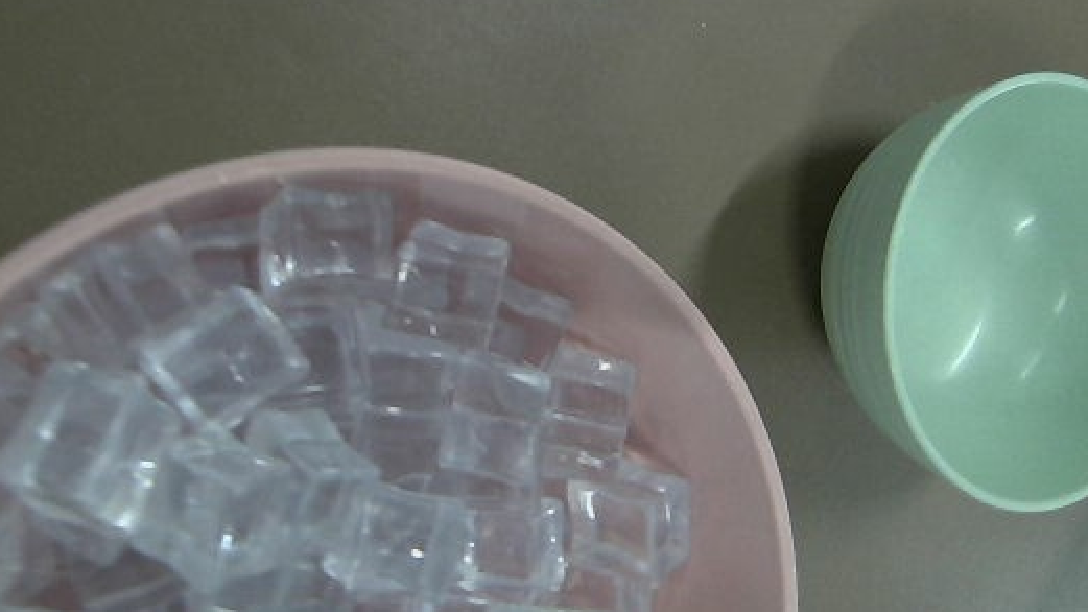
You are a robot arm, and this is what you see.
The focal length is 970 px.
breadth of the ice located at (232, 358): 2.5 centimetres
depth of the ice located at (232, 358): 19.4 centimetres
